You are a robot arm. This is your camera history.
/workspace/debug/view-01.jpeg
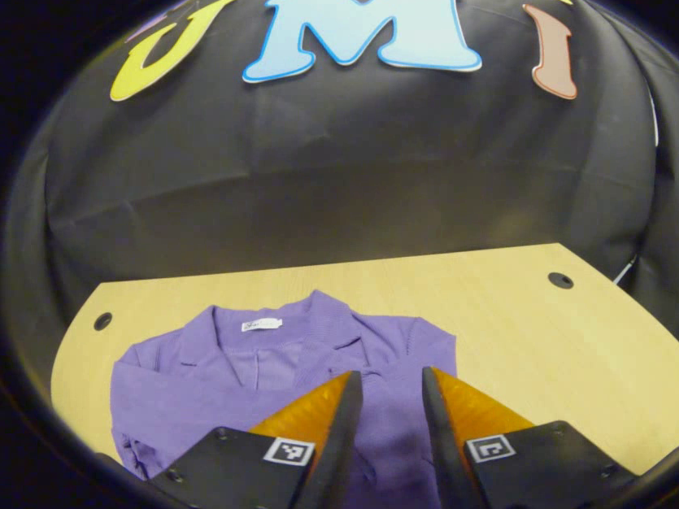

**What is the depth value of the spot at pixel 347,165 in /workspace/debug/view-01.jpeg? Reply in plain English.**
Roughly 404mm.

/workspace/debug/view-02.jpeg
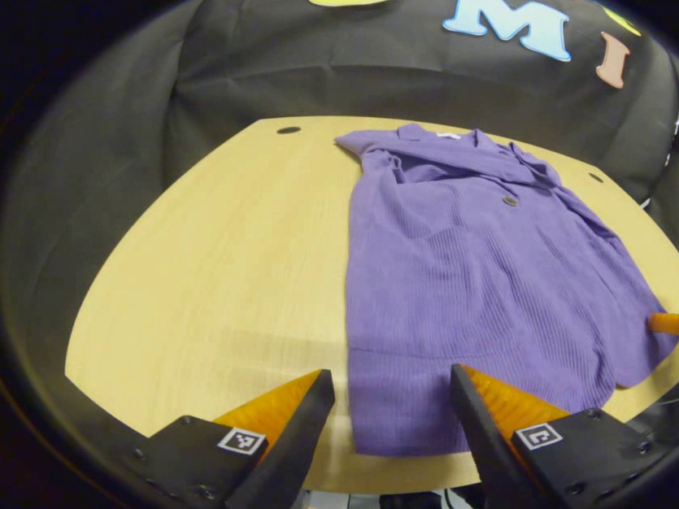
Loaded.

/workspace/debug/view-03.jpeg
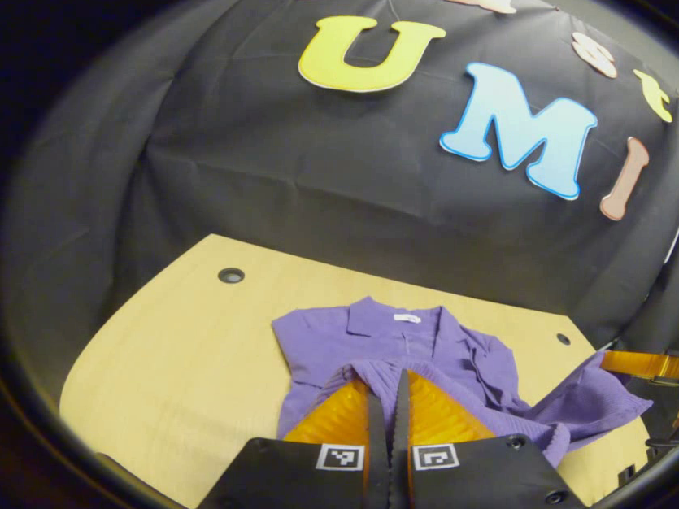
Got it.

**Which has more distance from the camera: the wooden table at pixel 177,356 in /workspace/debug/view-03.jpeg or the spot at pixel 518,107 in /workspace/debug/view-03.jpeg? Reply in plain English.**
My answer is the spot at pixel 518,107 in /workspace/debug/view-03.jpeg.

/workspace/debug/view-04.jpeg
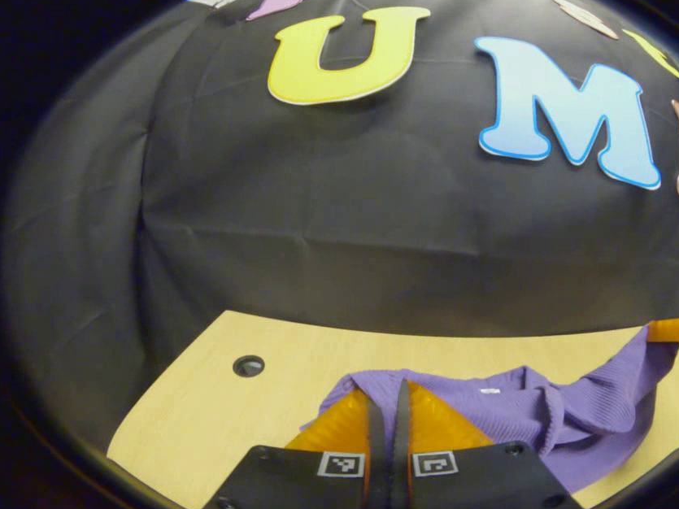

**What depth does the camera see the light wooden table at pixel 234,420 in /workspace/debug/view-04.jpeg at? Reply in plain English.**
Its depth is about 273mm.

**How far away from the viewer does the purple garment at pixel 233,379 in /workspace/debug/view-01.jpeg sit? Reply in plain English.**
Close to 235mm.

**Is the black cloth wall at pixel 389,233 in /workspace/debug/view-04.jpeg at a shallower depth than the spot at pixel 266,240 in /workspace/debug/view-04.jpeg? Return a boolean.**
true

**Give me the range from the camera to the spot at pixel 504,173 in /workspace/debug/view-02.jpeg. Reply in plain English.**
Estimated at 327mm.

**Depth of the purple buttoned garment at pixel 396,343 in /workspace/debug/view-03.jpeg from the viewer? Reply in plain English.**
That's 430mm.

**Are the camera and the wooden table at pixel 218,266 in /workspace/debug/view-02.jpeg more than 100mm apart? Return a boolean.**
true

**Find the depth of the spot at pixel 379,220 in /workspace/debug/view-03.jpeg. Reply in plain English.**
About 632mm.

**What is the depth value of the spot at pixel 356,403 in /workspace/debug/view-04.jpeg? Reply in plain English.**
The camera is 103mm from the spot at pixel 356,403 in /workspace/debug/view-04.jpeg.

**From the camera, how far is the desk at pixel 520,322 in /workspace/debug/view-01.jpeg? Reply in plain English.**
273mm.

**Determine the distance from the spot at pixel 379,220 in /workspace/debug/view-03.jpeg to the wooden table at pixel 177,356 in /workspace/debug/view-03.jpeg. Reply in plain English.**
Estimated: 544mm.

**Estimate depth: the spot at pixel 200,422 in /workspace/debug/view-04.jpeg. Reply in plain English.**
Maybe 259mm.

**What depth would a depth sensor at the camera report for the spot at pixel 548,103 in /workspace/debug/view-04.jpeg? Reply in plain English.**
Maybe 278mm.

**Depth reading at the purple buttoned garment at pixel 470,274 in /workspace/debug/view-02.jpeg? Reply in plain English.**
Depth: 208mm.

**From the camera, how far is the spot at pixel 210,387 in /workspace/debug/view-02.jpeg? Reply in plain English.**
Close to 156mm.

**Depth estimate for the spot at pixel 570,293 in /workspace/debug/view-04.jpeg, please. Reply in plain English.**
361mm from the camera.

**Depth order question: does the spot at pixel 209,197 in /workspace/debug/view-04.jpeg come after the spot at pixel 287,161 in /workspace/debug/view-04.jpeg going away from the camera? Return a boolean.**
true

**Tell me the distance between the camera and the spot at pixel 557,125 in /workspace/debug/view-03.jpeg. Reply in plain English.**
Close to 421mm.

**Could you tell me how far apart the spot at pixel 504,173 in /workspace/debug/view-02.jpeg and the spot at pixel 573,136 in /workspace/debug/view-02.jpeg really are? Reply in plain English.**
Estimated: 596mm.

